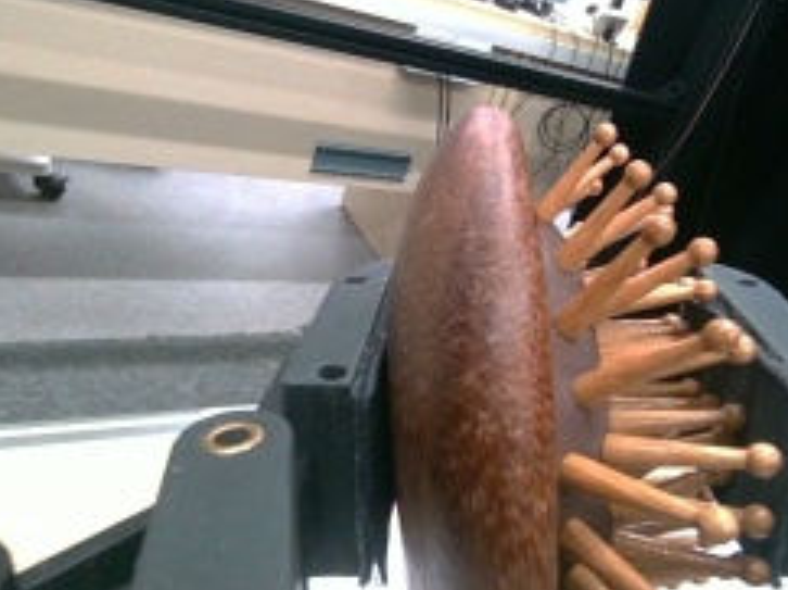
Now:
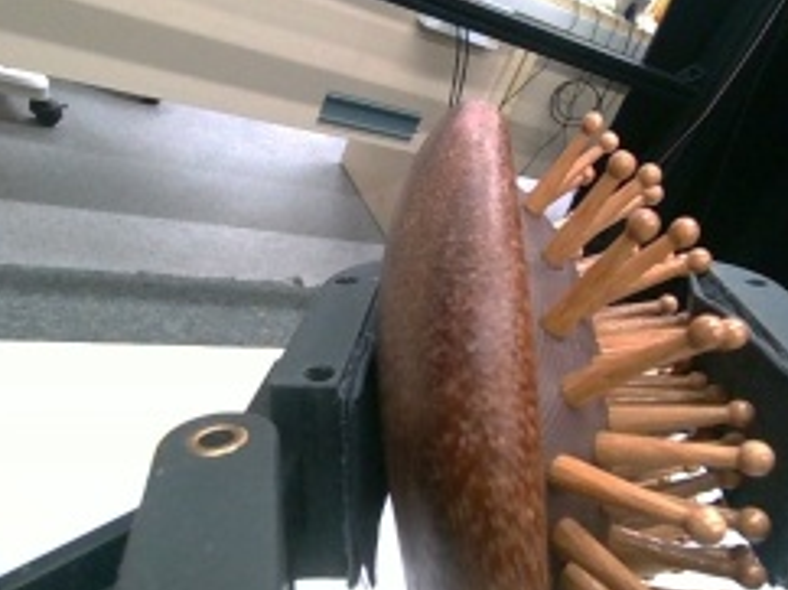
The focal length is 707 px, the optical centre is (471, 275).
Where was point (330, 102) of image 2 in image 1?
[321, 152]
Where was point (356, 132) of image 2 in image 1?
[350, 178]
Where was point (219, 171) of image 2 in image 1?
[222, 226]
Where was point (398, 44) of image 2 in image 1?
[383, 89]
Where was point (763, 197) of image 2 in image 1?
[758, 203]
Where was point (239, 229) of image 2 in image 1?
[245, 283]
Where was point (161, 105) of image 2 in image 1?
[159, 170]
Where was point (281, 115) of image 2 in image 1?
[274, 170]
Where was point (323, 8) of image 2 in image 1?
[305, 63]
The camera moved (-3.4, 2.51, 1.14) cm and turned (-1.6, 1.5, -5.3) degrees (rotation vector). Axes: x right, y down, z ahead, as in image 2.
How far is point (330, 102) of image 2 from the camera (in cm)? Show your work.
Match in image 1: (321, 152)
Lens distortion: small
With the camera's turn undone = (321, 152) rotated by (1.6, -1.5, 5.3) degrees = (314, 116)
Disparity in x = 314 - 330 = -16 px
Pixels from centre = 314 - 471 = -157 px
Depth = (focal length * move right - pixels from centre * move ahead) / disparity = (707 * (-3.4) - (-157) * 1.14) / (-16) = (-2403.8 - (-178.98)) / (-16) = -2224.82 / (-16) = 139.1 cm
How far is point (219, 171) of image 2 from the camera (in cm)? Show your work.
Match in image 1: (222, 226)
Lens distortion: small
With the camera's turn undone = (222, 226) rotated by (1.6, -1.5, 5.3) degrees = (207, 182)
Disparity in x = 207 - 219 = -12 px
Pixels from centre = 207 - 471 = -264 px
Depth = (focal length * move right - pixels from centre * move ahead) / disparity = (707 * (-3.4) - (-264) * 1.14) / (-12) = (-2403.8 - (-300.96)) / (-12) = -2102.84 / (-12) = 175.2 cm
